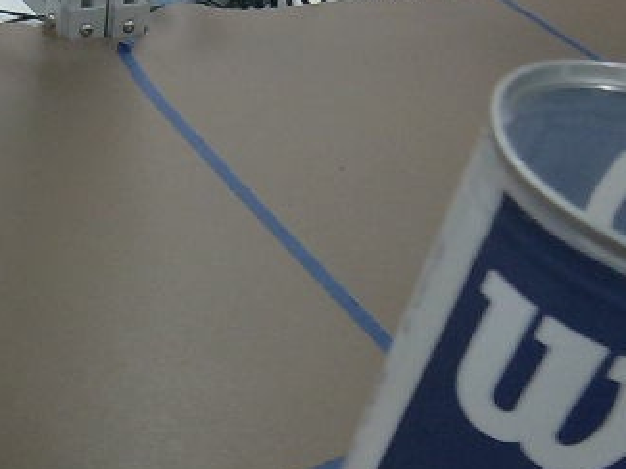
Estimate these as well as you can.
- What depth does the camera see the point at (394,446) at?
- Depth: 20.0 centimetres.
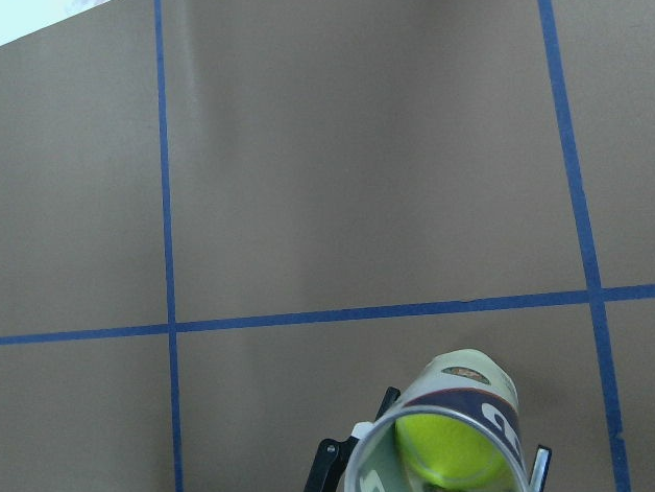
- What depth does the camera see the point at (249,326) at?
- Depth: 48.2 centimetres.
